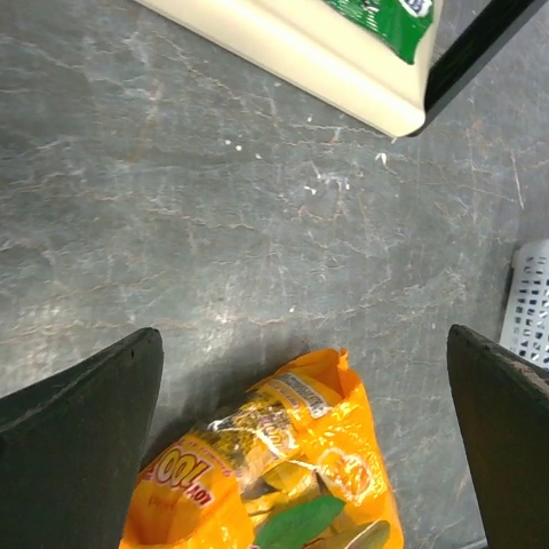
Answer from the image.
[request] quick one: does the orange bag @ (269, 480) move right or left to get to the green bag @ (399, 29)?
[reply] Right.
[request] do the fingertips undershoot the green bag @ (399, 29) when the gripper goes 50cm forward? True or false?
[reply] False.
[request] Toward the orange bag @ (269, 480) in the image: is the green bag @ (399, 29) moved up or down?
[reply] Down.
